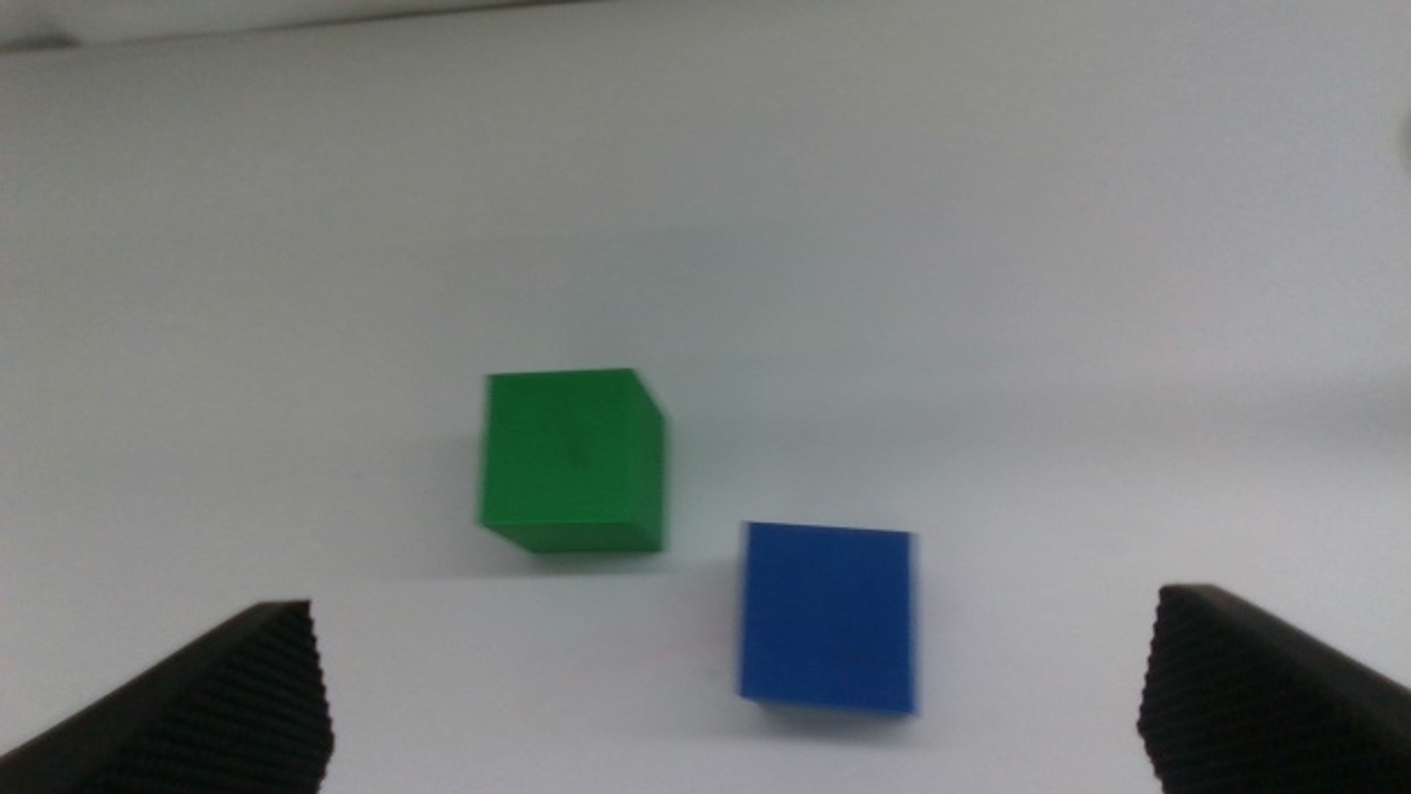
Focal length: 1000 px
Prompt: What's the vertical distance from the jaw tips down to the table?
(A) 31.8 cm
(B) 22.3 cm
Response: (B) 22.3 cm

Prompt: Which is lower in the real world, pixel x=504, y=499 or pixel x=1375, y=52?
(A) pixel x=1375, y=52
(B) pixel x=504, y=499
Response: (A) pixel x=1375, y=52

